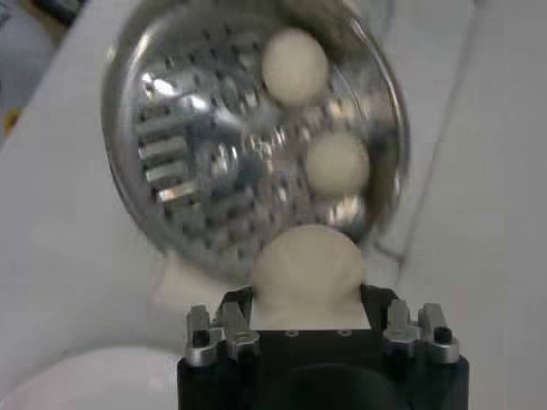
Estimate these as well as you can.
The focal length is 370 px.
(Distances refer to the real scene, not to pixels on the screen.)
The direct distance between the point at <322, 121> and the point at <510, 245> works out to 11 inches.
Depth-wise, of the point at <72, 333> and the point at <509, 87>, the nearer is the point at <72, 333>.
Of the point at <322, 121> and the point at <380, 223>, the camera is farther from the point at <322, 121>.
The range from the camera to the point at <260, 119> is 16 inches.
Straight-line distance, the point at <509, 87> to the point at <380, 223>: 16 inches.
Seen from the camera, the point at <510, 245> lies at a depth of 18 inches.
